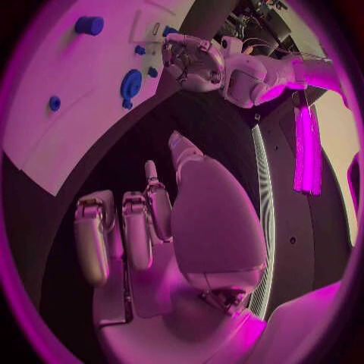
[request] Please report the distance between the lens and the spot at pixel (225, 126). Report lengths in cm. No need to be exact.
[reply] 137
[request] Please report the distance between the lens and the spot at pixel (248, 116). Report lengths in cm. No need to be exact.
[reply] 204
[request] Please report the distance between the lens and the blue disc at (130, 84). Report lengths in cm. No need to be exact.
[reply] 17
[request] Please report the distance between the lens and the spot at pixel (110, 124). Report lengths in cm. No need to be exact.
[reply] 21
